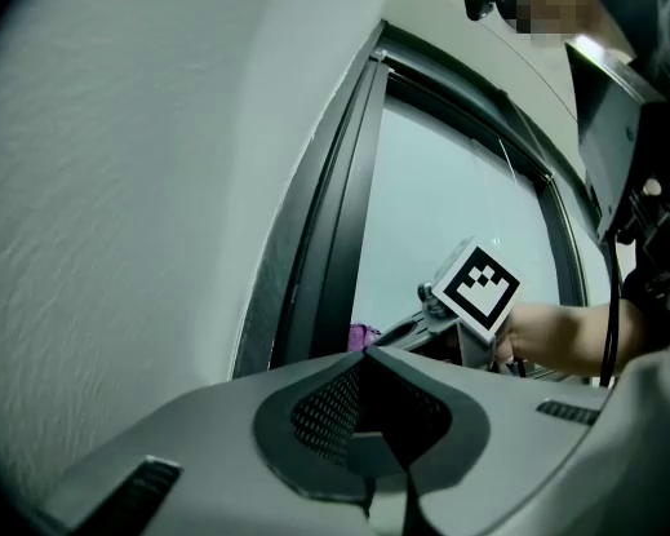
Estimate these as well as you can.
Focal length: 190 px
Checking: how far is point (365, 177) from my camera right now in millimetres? ~236 mm
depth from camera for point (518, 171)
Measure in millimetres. ~516 mm
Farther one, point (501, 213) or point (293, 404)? point (501, 213)
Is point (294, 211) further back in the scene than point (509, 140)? no
